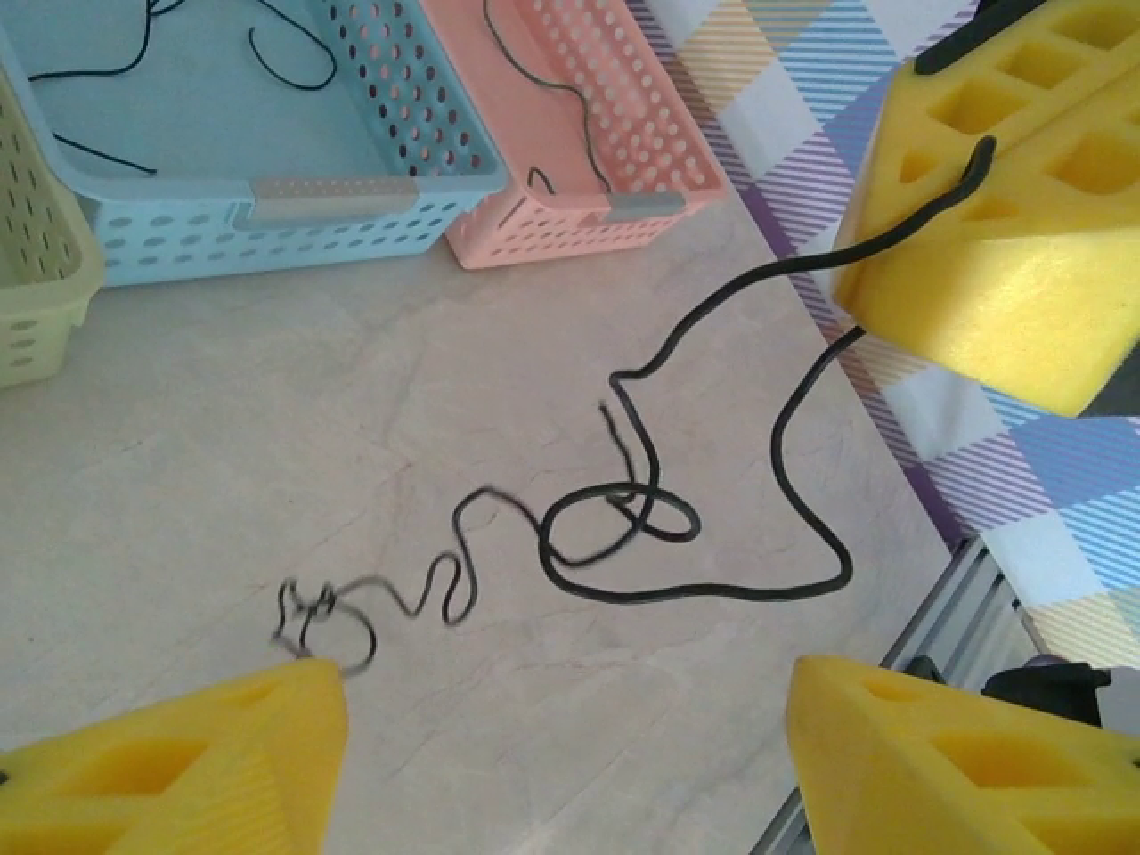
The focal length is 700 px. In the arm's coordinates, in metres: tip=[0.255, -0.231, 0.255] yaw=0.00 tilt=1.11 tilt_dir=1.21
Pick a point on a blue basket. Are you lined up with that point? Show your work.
Blue basket: pixel (227, 218)
Spot straight below the gripper: (200, 793)
Gap right in the image ≈ -0.052 m (measured parallel to the ground, though from here the point appears right of the landing spot)
Gap up in the image ≈ 0.211 m
Image right, in the arm's axes = (cos(yaw), sin(yaw)) = (cos(0.00), sin(0.00)) = (1.000, 0.000)
Image up, in the arm's axes = (-sin(yaw), cos(yaw)) = (0.000, 1.000)
Move = gap right · image right + gap up · image up = -0.052 · (1.000, 0.000) + 0.211 · (0.000, 1.000) = (-0.052, 0.211) m
New position = tip + move = (0.255, -0.231) + (-0.052, 0.211) = (0.203, -0.020) m
Length of the move = √((-0.052)² + 0.211²) = 0.217 m
Lined up (within 0.02 m)? 0.217 ≥ 0.02, so no
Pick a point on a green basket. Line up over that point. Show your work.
Green basket: pixel (48, 250)
Spot straight below the gripper: (200, 793)
Gap right in the image ≈ -0.103 m
Gap up in the image ≈ 0.169 m
Image right, in the arm's axes = (cos(yaw), sin(yaw)) = (cos(0.00), sin(0.00)) = (1.000, 0.000)
Image up, in the arm's axes = (-sin(yaw), cos(yaw)) = (0.000, 1.000)
Move = gap right · image right + gap up · image up = -0.103 · (1.000, 0.000) + 0.169 · (0.000, 1.000) = (-0.103, 0.169) m
New position = tip + move = (0.255, -0.231) + (-0.103, 0.169) = (0.152, -0.062) m
Length of the move = √((-0.103)² + 0.169²) = 0.198 m
Already lined up (within 0.02 m)? 0.198 ≥ 0.02, so no
